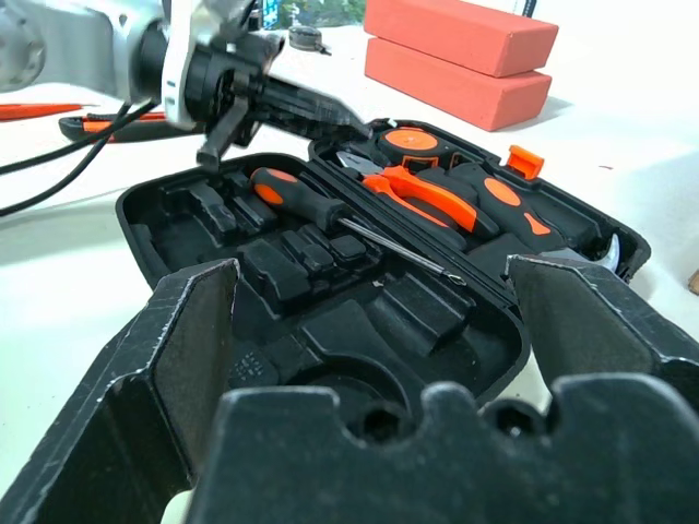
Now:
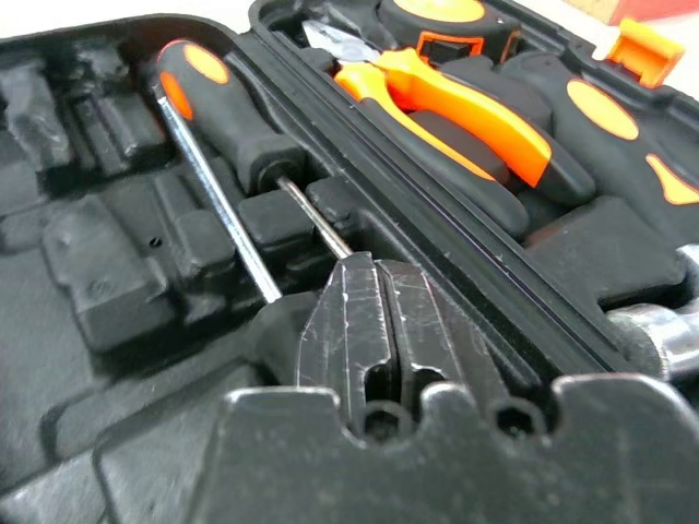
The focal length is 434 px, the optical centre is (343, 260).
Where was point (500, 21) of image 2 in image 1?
[446, 147]
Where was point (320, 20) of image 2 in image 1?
[345, 150]
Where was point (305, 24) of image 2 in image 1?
[337, 154]
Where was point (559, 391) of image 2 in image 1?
on the gripper
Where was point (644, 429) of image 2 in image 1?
on the gripper
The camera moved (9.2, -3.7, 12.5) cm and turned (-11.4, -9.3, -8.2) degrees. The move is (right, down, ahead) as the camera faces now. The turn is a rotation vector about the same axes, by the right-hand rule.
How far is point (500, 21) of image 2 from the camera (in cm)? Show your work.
Same point in image 1: (446, 147)
Lens distortion: small
Without the rotation = (446, 147) rotated by (11.4, 9.3, 8.2) degrees = (560, 62)
Parallax in x = 560 − 500 = 60 px
Pixels from centre = 560 − 343 = 217 px
Depth = (focal length × move right − pixels from centre × move ahead) ÷ parallax = (434 × 9.2 − 217 × 12.5) ÷ 60 = (3992.8 − 2712.5) ÷ 60 = 1280.3 ÷ 60 = 21.3 cm
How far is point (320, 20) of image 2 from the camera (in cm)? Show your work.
Same point in image 1: (345, 150)
Lens distortion: small
Without the rotation = (345, 150) rotated by (11.4, 9.3, 8.2) degrees = (443, 56)
Parallax in x = 443 − 320 = 123 px
Pixels from centre = 443 − 343 = 100 px
Depth = (focal length × move right − pixels from centre × move ahead) ÷ parallax = (434 × 9.2 − 100 × 12.5) ÷ 123 = (3992.8 − 1250) ÷ 123 = 2742.8 ÷ 123 = 22.3 cm
